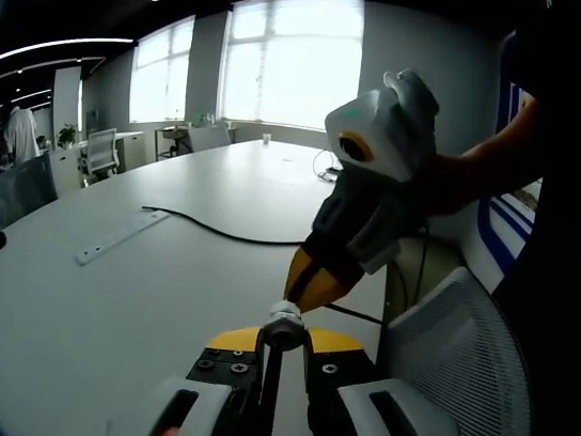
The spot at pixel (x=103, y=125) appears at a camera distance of 13.3 ft.
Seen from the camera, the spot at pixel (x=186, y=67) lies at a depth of 8.9 ft.
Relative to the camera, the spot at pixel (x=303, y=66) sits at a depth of 7.2 ft.
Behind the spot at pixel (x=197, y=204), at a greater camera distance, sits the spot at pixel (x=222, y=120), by 7.1 ft.
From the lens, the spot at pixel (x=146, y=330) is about 0.8 ft away.
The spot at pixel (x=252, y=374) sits 0.2 ft from the camera.
